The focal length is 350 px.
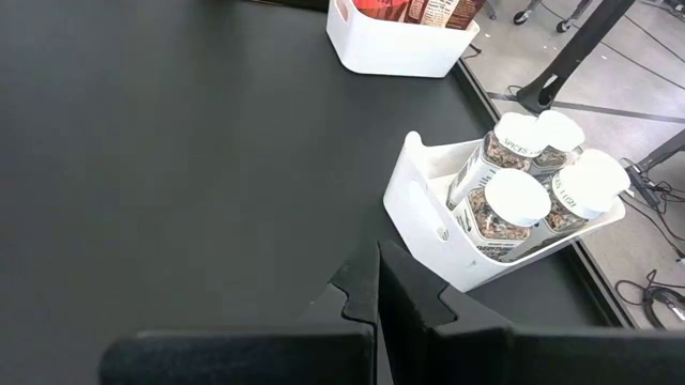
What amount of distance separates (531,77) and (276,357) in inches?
115.37

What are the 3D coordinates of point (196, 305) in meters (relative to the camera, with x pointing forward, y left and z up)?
(0.251, 0.107, -0.080)

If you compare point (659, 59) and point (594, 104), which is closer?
point (594, 104)

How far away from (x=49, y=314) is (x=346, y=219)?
9.01 inches

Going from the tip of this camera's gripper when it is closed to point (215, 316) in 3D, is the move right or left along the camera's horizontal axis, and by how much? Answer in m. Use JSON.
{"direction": "left", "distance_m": 0.103}

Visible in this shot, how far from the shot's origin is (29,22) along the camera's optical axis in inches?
14.57

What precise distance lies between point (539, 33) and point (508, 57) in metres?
0.79

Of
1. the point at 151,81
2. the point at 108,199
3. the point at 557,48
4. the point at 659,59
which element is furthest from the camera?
the point at 659,59

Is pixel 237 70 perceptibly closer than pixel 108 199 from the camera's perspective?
No

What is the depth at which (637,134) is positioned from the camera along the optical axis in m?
2.31

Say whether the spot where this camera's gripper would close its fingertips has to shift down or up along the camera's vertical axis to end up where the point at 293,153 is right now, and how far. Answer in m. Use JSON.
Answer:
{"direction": "up", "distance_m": 0.062}

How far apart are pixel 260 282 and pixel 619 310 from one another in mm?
335

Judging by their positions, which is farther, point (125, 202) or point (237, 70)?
point (237, 70)

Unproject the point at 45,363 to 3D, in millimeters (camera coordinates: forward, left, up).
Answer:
(208, 180, -102)

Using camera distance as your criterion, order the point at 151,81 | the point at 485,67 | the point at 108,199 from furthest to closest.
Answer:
the point at 485,67 > the point at 151,81 > the point at 108,199

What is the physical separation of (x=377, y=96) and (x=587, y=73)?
9.991 ft

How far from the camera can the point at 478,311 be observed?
6.3 cm

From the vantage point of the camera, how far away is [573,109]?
89.50 inches

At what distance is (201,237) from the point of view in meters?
0.28

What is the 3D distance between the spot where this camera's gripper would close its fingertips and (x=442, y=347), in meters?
0.06

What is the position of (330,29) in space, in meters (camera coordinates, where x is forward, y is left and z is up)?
(0.518, 0.020, 0.247)

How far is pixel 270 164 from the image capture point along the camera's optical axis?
0.35 m

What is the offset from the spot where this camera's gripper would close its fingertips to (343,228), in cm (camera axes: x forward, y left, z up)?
(21.7, 1.1, -1.3)

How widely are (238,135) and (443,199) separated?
0.748 ft

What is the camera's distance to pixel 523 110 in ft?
7.15

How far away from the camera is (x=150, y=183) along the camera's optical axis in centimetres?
29.8

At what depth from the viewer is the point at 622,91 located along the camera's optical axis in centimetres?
268.6
